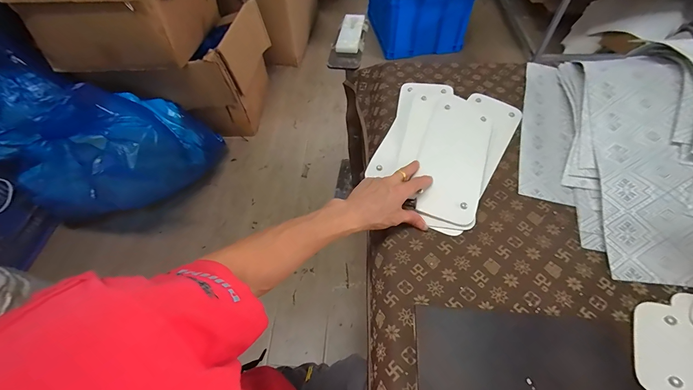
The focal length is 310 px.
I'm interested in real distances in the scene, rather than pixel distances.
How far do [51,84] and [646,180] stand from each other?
1698mm

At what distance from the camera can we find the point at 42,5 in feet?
3.143

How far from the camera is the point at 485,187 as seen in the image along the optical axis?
564 mm

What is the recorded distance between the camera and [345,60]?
34.39 inches

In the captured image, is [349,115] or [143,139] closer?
[349,115]

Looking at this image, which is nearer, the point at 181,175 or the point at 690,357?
the point at 690,357

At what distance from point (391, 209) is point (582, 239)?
1.064ft

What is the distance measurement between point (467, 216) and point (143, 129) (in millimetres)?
1125

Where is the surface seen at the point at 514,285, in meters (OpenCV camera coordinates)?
(0.257, 0.139, 0.470)

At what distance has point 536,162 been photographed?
604mm

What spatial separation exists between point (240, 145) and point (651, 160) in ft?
5.037

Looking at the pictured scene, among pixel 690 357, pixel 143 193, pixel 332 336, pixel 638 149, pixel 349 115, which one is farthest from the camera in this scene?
pixel 143 193

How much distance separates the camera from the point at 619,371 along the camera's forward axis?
39.2 centimetres

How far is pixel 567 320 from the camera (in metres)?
0.435

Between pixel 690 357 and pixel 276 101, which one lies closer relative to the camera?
pixel 690 357

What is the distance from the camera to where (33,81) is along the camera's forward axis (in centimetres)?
108.4

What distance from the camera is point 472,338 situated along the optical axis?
0.427 metres

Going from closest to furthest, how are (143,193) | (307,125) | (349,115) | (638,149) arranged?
(638,149), (349,115), (143,193), (307,125)

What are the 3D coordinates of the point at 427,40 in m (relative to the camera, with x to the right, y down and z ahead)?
(0.509, -0.973, 1.935)

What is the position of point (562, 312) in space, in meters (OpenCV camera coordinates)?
(0.311, 0.170, 0.442)

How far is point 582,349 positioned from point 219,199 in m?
1.377

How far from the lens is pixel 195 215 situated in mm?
1400

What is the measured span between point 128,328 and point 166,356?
3.1 cm
